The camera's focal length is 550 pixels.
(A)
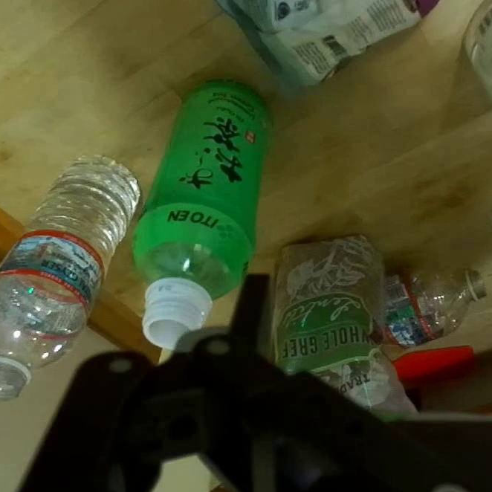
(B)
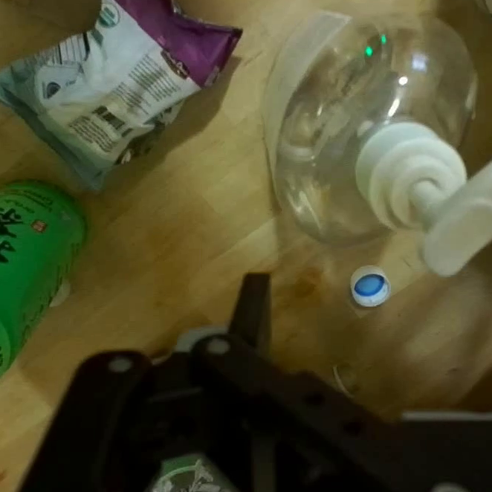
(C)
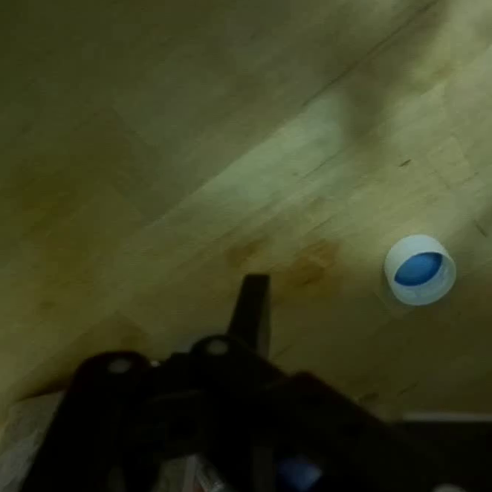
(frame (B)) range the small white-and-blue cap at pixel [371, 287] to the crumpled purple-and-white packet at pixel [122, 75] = 9.6 inches.
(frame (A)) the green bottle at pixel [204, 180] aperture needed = 2.4 inches.
